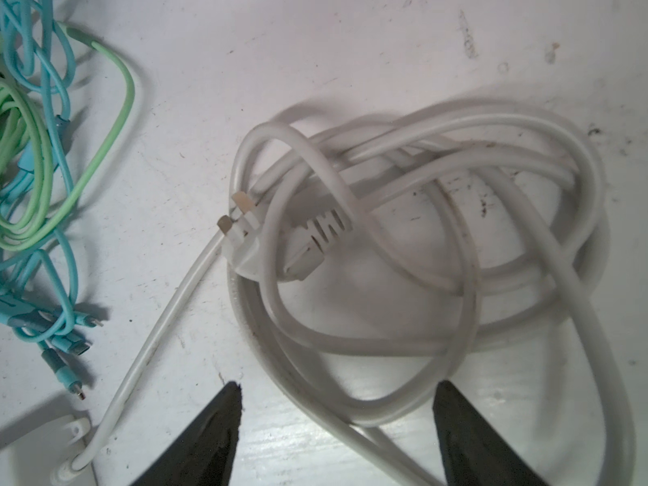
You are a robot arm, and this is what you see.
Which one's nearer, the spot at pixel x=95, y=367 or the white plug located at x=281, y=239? The nearer one is the white plug located at x=281, y=239.
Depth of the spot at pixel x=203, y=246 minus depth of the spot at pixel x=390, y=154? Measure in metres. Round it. It's 0.03 meters farther away.
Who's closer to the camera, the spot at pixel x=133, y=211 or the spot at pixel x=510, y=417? I'd say the spot at pixel x=510, y=417.
